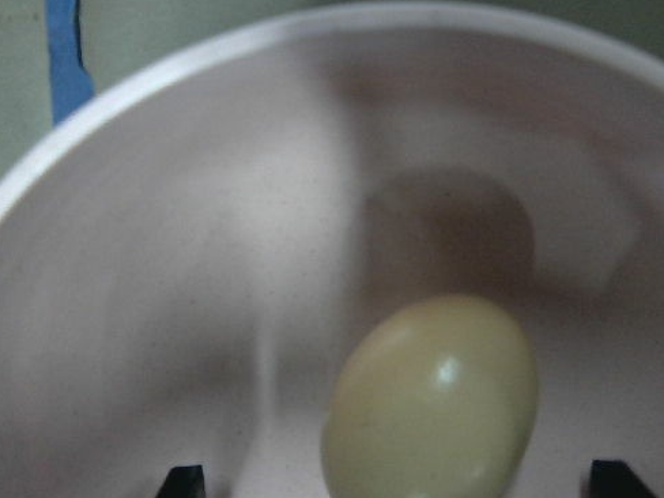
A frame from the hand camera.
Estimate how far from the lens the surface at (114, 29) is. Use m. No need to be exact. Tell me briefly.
The z-distance from the camera to the surface at (114, 29) is 0.15m.
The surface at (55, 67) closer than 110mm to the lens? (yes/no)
no
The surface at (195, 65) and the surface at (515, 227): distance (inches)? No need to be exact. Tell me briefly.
The distance of the surface at (195, 65) from the surface at (515, 227) is about 3in.
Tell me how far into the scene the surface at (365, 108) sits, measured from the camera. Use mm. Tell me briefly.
From the viewpoint of this photo, the surface at (365, 108) is 127mm away.
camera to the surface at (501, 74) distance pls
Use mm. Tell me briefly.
The surface at (501, 74) sits 109mm from the camera.
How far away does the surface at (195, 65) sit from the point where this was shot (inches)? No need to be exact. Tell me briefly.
The camera sees the surface at (195, 65) at a depth of 4in.
